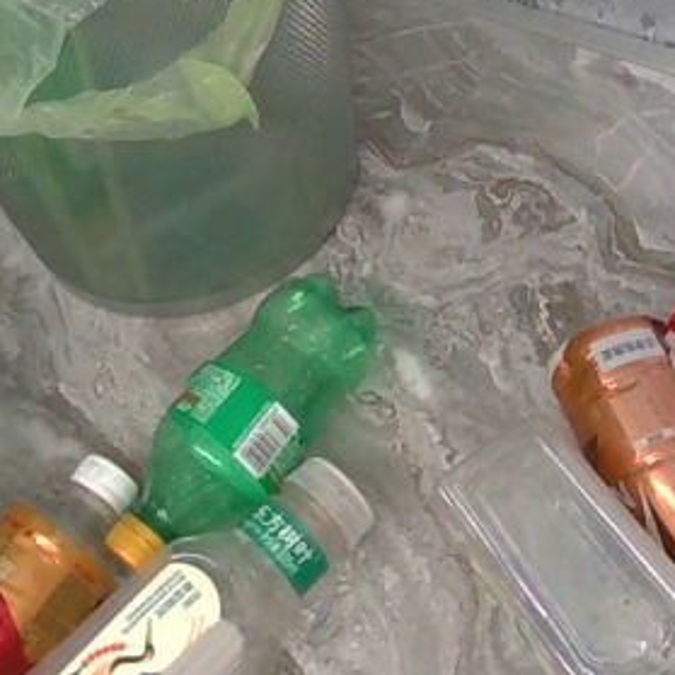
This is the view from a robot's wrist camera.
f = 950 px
If the image is cropped to the columns between its left edge and the copper-orange bottle at (654, 434)'s center, is the green bottle at (267, 397)'s center inside the crop?
(A) yes (B) no
A
In pixel coordinates, is x of the green bottle at (267, 397) minus x of the copper-orange bottle at (654, 434) positive or negative?
(A) positive (B) negative
B
